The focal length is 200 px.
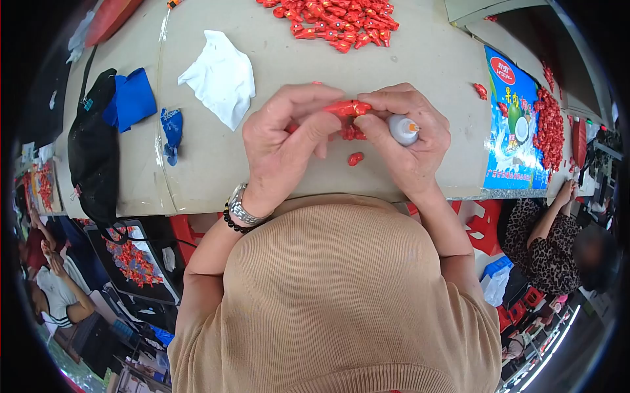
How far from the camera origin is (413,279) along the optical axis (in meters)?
0.179

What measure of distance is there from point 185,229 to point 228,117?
572 millimetres

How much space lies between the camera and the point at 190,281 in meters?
0.242

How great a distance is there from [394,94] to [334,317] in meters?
0.184

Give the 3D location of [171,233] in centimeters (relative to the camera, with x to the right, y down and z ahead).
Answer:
(-48.9, 8.9, 51.8)

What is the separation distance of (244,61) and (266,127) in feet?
0.408

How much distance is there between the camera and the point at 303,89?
5.15 inches

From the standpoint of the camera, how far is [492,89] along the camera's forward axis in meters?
0.222

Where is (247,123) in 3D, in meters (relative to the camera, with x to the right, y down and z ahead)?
(-0.060, -0.067, 0.145)

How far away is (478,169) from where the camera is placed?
0.285 m

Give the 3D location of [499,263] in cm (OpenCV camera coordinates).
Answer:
(181.5, 58.5, 140.6)

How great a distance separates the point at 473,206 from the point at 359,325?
137.2 cm

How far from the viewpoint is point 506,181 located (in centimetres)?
30.1

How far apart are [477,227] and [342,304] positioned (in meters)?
1.462

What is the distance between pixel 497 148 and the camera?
26.9 cm

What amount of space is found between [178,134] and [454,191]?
44.5 cm

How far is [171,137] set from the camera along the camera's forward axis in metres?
0.195

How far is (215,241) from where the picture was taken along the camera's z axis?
0.237m
